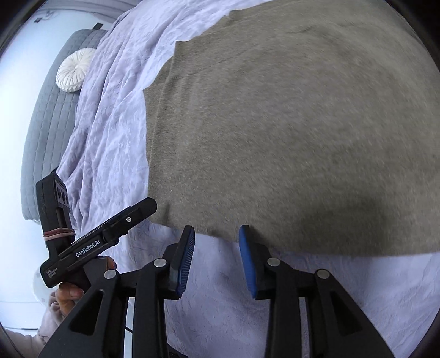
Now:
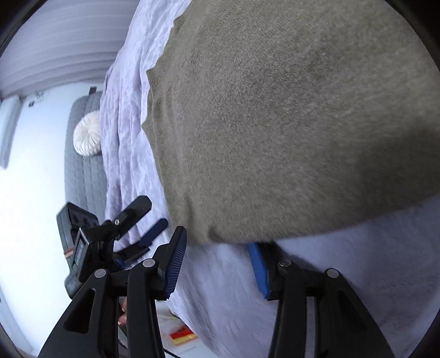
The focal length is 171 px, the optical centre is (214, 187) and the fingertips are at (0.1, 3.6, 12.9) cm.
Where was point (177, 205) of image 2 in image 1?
[160, 184]
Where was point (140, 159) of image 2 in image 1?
[124, 119]
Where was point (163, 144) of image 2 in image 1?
[163, 121]
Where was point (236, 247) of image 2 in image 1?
[219, 241]
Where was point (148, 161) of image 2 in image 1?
[132, 124]
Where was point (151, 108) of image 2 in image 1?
[165, 80]
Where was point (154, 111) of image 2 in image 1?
[167, 85]
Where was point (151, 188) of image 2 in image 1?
[127, 152]
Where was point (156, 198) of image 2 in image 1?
[129, 164]
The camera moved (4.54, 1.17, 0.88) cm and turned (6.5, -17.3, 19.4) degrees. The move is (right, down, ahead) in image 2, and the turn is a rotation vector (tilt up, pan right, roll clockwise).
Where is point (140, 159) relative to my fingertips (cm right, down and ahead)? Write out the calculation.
In image 1: (124, 119)
Lens distortion: too large to triangulate
Depth ≈ 32.7 cm
Right of the camera ≈ -15.2 cm
Down from the camera ≈ -5.8 cm
Offset = (right, down, depth) - fingertips = (-15.2, -5.8, 32.7) - (0.1, 3.6, 12.9) = (-15.3, -9.4, 19.8) cm
If I closed now, would that point be between the fingertips? no
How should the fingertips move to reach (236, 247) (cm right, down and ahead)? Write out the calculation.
In image 1: (219, 241)
Lens distortion: small
Corrected for the turn = (219, 241) rotated by (-6.5, 17.3, -19.4) degrees = (297, 253)
Shift in x = 297 - 236 = 61 px
Pixels from centre = 297 - 214 = 83 px
Depth = (focal length · move right - pixels from centre · move ahead) / shift = (171 · 4.54 - 83 · 0.88) / 61 = (776.34 - 73.04) / 61 = 703.3 / 61 = 11.5 cm
Right of the camera ≈ 1.6 cm
Down from the camera ≈ 4.3 cm
Offset = (right, down, depth) - fingertips = (1.6, 4.3, 11.5) - (0.1, 3.6, 12.9) = (1.5, 0.7, -1.4) cm
If I closed now, would that point be between the fingertips? yes
